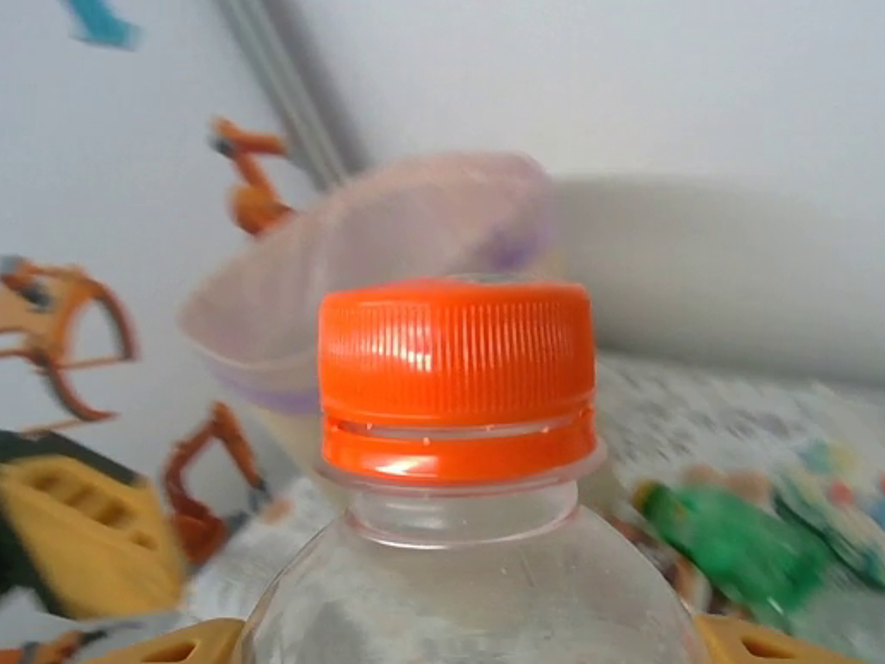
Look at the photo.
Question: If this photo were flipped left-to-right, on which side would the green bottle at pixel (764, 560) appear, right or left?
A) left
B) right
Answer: A

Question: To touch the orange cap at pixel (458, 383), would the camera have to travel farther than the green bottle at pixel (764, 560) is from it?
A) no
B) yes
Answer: A

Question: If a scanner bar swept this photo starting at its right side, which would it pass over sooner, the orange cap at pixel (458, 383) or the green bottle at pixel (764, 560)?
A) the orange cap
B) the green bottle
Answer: B

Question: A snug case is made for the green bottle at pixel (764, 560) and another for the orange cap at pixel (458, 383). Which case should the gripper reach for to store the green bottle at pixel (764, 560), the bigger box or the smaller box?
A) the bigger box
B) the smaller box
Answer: A

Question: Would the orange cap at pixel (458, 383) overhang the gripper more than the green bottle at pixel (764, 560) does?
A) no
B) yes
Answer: A

